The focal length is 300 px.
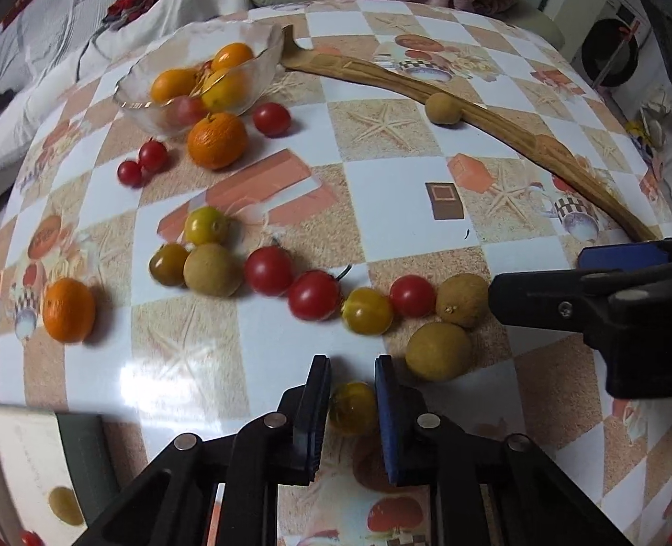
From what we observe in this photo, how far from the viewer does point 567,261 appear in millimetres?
149

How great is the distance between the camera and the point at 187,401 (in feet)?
0.397

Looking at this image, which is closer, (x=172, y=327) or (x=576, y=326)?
(x=576, y=326)

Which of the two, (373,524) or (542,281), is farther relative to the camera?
(373,524)

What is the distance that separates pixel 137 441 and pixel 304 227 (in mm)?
149

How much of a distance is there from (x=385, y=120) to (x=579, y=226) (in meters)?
0.161

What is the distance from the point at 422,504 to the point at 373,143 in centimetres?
20.5

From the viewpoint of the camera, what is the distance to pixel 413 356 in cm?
11.5

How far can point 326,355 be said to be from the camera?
0.130m

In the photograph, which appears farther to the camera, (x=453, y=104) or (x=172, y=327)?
(x=453, y=104)

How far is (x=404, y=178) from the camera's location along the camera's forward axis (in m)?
0.164

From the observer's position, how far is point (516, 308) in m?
0.085

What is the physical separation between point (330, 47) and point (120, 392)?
31.5cm

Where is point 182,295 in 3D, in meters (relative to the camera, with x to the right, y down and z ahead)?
(-0.080, 0.011, 0.139)

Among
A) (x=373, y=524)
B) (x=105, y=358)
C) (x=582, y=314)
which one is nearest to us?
(x=582, y=314)

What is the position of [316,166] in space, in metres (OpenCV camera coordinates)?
(-0.012, -0.062, 0.165)

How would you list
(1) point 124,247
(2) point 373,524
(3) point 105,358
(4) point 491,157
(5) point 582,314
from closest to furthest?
1. (5) point 582,314
2. (2) point 373,524
3. (3) point 105,358
4. (1) point 124,247
5. (4) point 491,157

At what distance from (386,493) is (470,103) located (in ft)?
0.847

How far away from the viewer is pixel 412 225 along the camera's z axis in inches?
6.04

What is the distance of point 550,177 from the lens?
0.172 m

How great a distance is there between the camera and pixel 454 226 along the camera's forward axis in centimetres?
15.4

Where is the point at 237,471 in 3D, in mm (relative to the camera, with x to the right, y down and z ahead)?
(-23, 44, 52)

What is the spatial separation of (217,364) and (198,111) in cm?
15.0
